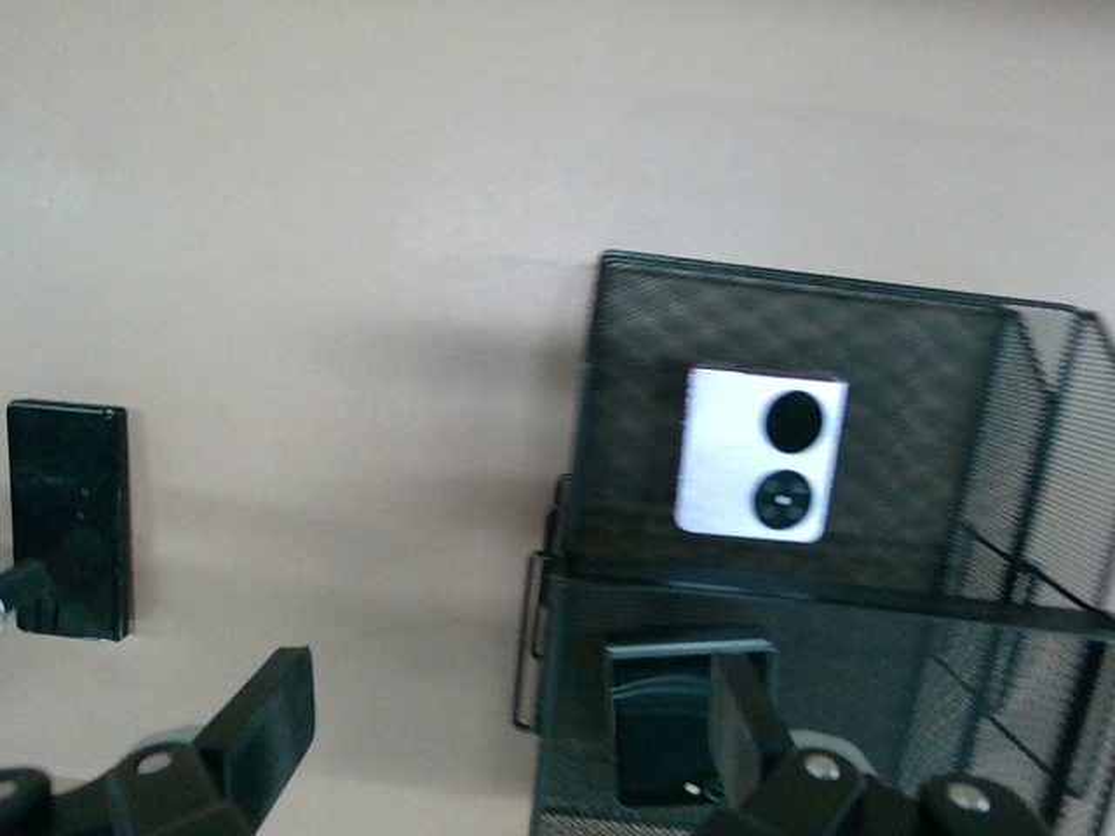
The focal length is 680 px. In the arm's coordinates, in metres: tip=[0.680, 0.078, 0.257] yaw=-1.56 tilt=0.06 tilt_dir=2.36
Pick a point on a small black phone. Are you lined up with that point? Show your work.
Small black phone: pixel (671, 732)
Where the gripper would land: (557, 451)
Error right in the image: about 0.054 m
Error up in the image: about -0.102 m
Image right, in the arm's axes = (cos(yaw), sin(yaw)) = (cos(-1.56), sin(-1.56)) = (0.011, -1.000)
Image up, in the arm's axes = (-sin(yaw), cos(yaw)) = (1.000, 0.011)
Move = error right * image right + error up * image up = 0.054 * (0.011, -1.000) + (-0.102) * (1.000, 0.011) = (-0.101, -0.055) m
Goal = tip + move = (0.680, 0.078) + (-0.101, -0.055) = (0.579, 0.023) m
Length of the move = sqrt((-0.101)^2 + (-0.055)^2) = 0.115 m
Lined up (within 0.02 m)? 0.115 >= 0.02, so no
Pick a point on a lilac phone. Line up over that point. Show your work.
Lilac phone: pixel (762, 455)
Where the gripper would land: (557, 451)
Error right in the image: about 0.104 m
Error up in the image: about 0.014 m
Image right, in the arm's axes = (cos(yaw), sin(yaw)) = (cos(-1.56), sin(-1.56)) = (0.011, -1.000)
Image up, in the arm's axes = (-sin(yaw), cos(yaw)) = (1.000, 0.011)
Move = error right * image right + error up * image up = 0.104 * (0.011, -1.000) + 0.014 * (1.000, 0.011) = (0.015, -0.104) m
Goal = tip + move = (0.680, 0.078) + (0.015, -0.104) = (0.695, -0.026) m
Length of the move = sqrt(0.015^2 + (-0.104)^2) = 0.105 m
Lined up before moving (within 0.02 m)? 0.105 >= 0.02, so no
